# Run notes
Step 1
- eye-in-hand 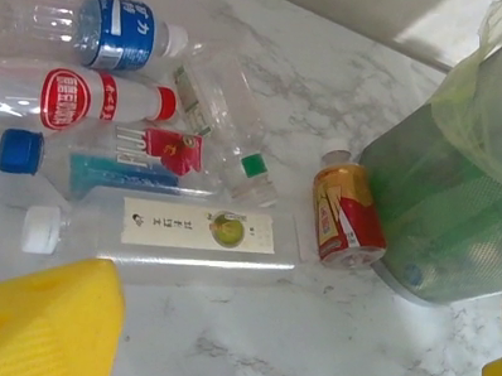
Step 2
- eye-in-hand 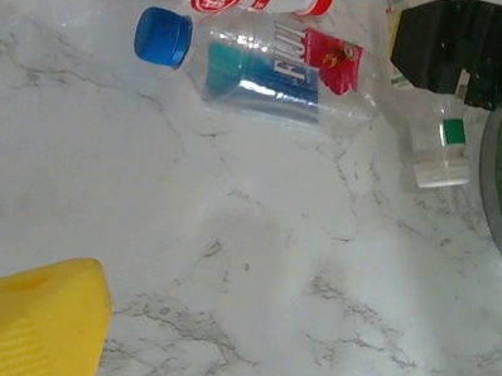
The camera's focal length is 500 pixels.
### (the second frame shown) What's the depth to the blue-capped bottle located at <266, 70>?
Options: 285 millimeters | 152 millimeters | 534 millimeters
285 millimeters

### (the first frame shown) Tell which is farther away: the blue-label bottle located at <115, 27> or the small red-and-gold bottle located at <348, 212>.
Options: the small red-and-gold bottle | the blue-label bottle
the small red-and-gold bottle

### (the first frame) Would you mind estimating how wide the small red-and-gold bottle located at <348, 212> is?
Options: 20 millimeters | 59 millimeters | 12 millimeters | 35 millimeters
59 millimeters

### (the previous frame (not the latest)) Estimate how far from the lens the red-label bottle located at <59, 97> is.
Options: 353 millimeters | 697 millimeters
353 millimeters

